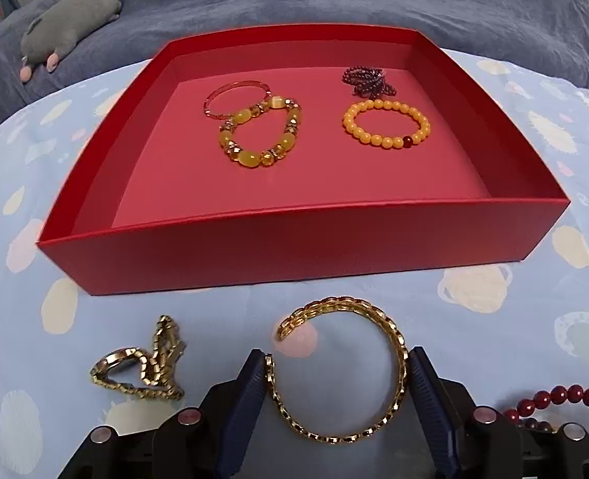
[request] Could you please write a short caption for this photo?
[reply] A robot gripper reaches toward a gold bracelet beside a red box of jewelry on a patterned cloth.
[request] depth check: the point at (223,203) beyond the point at (172,452)? Answer yes or no.
[reply] Yes.
[request] What's the camera's distance to the point at (237,136) (cm)? No need to be exact. Use a full sentence.
[reply] The point at (237,136) has a depth from the camera of 22 cm.
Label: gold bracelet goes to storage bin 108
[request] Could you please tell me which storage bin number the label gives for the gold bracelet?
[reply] The label gives storage bin 108 for the gold bracelet.
[request] How far does the camera sit from the red tray at (282,250) (cm)? No need to be exact. Use a full sentence.
[reply] In this image, the depth of the red tray at (282,250) is roughly 12 cm.
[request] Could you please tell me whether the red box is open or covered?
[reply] Open, with no lid on
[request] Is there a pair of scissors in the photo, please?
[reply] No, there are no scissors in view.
